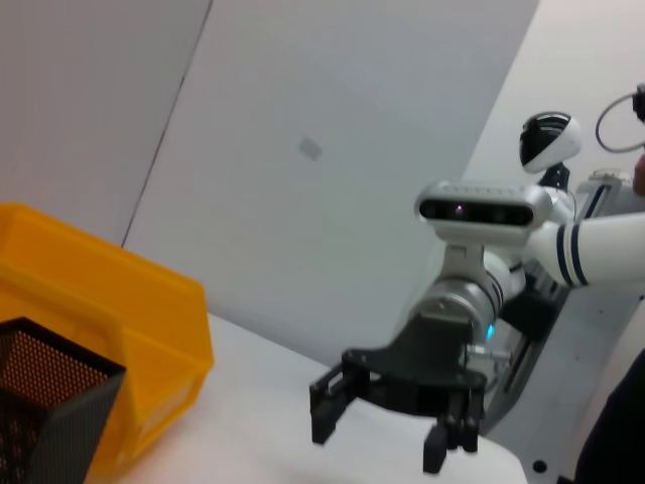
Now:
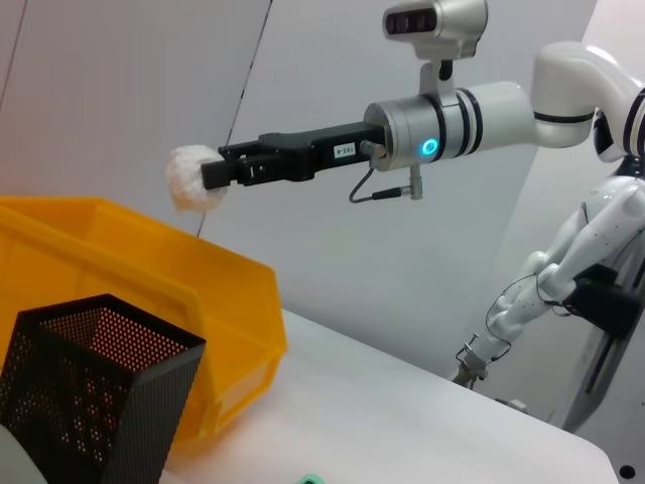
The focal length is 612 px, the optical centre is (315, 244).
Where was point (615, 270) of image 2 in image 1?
[534, 276]
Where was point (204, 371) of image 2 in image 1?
[124, 396]
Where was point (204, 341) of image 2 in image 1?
[124, 368]
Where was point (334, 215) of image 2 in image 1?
[266, 222]
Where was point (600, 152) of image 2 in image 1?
[524, 163]
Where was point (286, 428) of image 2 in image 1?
[210, 444]
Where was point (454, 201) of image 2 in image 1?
[384, 213]
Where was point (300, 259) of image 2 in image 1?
[231, 265]
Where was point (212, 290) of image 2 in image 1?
[137, 304]
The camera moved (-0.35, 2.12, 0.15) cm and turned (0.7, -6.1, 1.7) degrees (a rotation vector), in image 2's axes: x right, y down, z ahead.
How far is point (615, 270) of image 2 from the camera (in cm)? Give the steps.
Same point in image 1: (534, 276)
Lens distortion: small
With the camera's turn undone = (534, 276) rotated by (-0.7, 6.1, -1.7) degrees = (612, 277)
Shift in y = 277 − 270 = 7 px, too small to triangulate
Depth by eye ≈ 189.4 cm
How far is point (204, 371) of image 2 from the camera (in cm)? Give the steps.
Same point in image 1: (124, 396)
Lens distortion: small
With the camera's turn undone = (124, 396) rotated by (-0.7, 6.1, -1.7) degrees = (198, 404)
Shift in y = 404 − 371 = 33 px
Pixels from centre = 404 − 244 = 160 px
Depth = (focal length × move down − pixels from centre × move ahead) / shift = (612 × 2.12 − 160 × 0.15) / 33 = (1297.44 − 24) / 33 = 1273.44 / 33 = 38.6 cm
